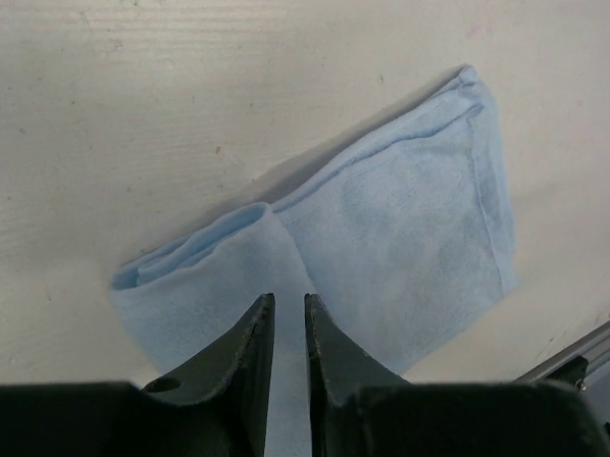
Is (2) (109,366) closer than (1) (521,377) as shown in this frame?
Yes

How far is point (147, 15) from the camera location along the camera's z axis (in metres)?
0.16

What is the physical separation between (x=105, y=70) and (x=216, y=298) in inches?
4.53

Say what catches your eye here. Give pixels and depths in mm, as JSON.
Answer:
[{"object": "cloth", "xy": [408, 240], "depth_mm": 272}]

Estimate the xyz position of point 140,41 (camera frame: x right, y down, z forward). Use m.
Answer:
(-0.067, -0.076, 0.162)

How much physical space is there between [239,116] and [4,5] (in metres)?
0.09

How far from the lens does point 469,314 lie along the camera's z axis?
340 mm

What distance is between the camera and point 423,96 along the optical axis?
0.24m

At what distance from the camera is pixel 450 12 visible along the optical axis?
9.03 inches

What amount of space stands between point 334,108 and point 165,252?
115 millimetres

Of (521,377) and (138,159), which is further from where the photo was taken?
(521,377)

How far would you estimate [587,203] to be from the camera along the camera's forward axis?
1.240ft

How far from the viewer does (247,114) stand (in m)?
0.19

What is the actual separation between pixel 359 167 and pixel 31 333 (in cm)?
18.5

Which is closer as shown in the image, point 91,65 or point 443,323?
point 91,65

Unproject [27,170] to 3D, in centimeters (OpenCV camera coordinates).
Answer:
(-11.1, -2.3, 15.9)

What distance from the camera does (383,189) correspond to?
0.809 ft

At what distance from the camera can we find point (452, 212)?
0.936ft
